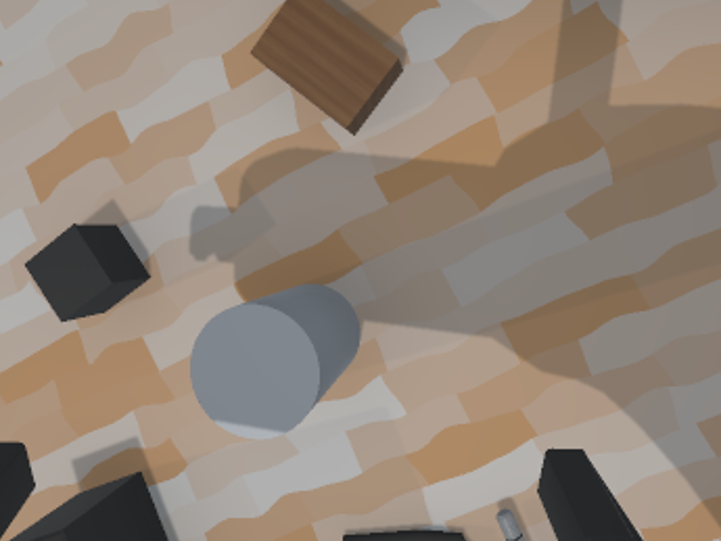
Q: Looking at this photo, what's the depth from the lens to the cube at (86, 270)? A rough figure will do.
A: 21 cm
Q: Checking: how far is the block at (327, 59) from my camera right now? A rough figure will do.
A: 20 cm
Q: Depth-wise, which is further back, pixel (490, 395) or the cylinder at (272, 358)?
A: pixel (490, 395)
